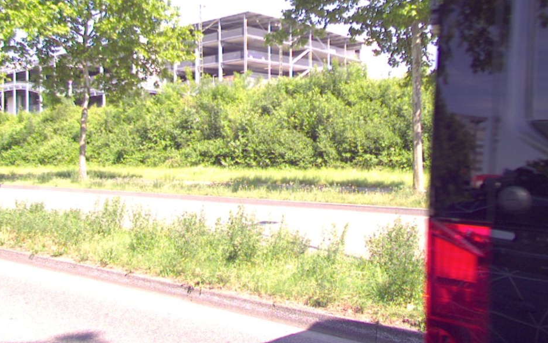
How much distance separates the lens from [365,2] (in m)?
1.71

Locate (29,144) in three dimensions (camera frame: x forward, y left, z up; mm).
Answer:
(49020, 20944, 2272)

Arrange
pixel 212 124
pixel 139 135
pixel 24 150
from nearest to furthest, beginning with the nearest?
1. pixel 212 124
2. pixel 139 135
3. pixel 24 150

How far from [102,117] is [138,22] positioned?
93.4 feet

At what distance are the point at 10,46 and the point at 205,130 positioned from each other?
49.5 feet

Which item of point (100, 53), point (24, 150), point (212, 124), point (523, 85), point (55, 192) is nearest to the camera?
point (523, 85)

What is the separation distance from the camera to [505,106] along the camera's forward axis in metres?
1.47

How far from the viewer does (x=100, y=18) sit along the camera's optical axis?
22.6 metres

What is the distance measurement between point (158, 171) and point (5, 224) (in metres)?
26.2

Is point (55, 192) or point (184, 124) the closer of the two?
point (55, 192)

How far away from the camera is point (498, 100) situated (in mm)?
1488

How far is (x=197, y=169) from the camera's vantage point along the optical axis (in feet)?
110

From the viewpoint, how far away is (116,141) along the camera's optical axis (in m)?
43.0

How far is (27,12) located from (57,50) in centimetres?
375

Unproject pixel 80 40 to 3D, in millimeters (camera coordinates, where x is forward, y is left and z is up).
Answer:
(26533, 9010, 5936)

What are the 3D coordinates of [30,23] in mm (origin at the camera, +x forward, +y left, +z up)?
(20533, 8817, 5193)

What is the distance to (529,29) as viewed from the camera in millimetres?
1223

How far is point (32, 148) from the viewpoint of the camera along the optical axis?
158 ft

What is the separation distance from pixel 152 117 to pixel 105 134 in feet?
25.7

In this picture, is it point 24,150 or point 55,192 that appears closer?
point 55,192

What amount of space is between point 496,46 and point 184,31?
22534mm

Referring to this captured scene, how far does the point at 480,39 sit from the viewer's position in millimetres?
1535

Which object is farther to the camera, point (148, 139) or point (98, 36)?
point (148, 139)
